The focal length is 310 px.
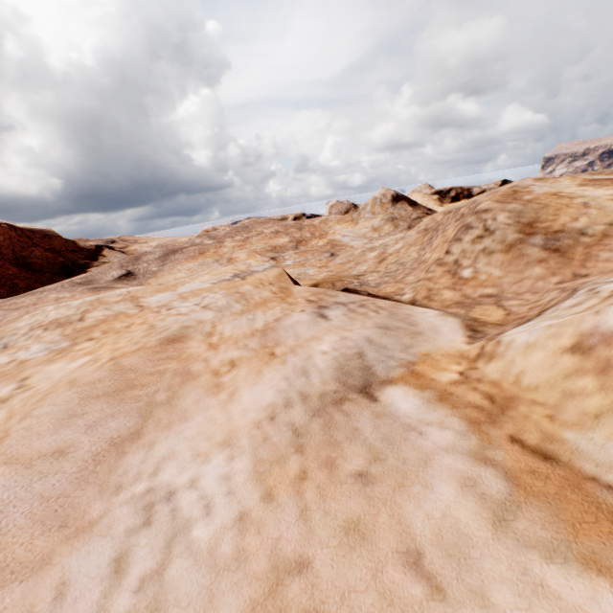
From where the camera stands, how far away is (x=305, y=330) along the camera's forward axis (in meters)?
4.40

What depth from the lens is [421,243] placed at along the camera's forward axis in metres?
8.20

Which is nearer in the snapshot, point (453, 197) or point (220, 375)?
point (220, 375)

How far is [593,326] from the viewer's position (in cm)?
262

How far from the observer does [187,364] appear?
157 inches

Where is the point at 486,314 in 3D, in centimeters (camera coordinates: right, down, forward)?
(268, 12, 457)

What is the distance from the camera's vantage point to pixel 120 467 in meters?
2.57

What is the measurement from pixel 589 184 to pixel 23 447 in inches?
369

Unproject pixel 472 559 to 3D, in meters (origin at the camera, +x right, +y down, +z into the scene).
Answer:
(0.89, 1.35, 1.63)

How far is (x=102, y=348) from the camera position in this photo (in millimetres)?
4734

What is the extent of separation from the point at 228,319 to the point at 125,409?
7.22 ft

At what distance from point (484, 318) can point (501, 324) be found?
351mm

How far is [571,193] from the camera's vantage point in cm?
581

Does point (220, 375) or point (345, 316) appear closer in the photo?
point (220, 375)

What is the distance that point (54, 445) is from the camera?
2820 millimetres

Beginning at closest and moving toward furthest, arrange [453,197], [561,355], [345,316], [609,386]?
[609,386], [561,355], [345,316], [453,197]

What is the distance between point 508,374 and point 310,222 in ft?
77.9

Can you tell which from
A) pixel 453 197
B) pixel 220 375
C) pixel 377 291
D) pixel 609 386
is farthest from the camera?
pixel 453 197

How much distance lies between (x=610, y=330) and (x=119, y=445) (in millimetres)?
4345

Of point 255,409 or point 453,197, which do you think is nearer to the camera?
point 255,409

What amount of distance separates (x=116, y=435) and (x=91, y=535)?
39.3 inches

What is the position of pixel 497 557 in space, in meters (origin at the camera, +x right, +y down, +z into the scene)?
(1.01, 1.32, 1.61)

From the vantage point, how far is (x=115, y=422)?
3.09 m
